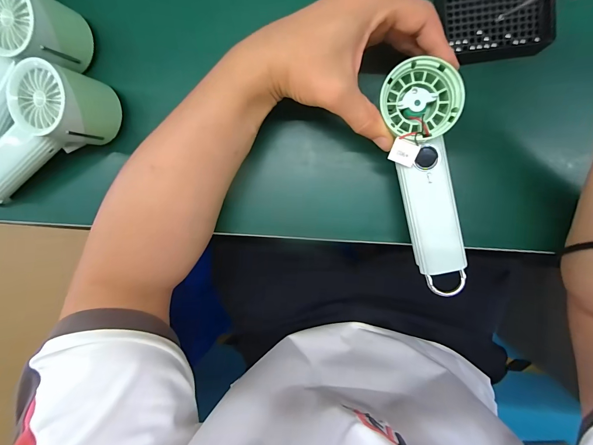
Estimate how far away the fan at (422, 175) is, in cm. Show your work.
Edge pixels: (429, 56), (434, 293)
True size ≈ 19.9 cm
Apparent size = √((434 - 429)² + (293 - 56)²) = 237 px
Focal length ≈ 290 px
Depth = focal length · true size / apparent size = 290 · 19.9 / 237 = 24.4 cm
